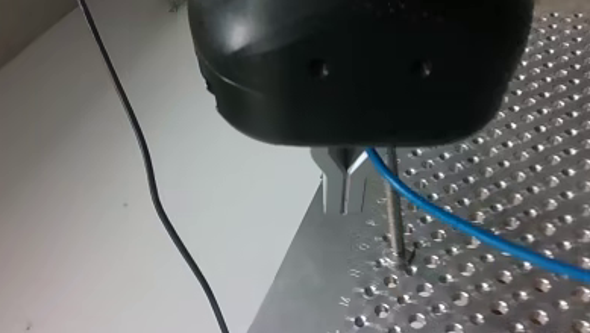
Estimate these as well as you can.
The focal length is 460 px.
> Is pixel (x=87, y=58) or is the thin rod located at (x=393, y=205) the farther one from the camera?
pixel (x=87, y=58)
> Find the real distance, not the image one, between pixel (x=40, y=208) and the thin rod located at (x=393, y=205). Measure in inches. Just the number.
58.9
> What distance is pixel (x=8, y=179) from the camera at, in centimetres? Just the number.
162.3
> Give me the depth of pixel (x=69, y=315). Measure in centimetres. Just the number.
115.3
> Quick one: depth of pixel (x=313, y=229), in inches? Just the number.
12.4
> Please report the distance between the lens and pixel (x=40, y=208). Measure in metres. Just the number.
1.473
